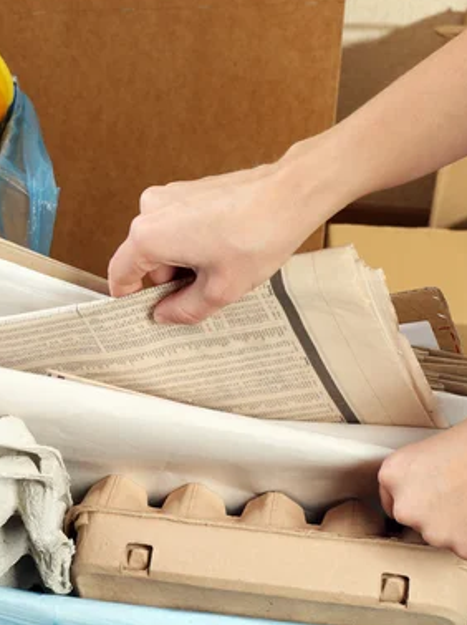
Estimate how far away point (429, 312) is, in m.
0.678
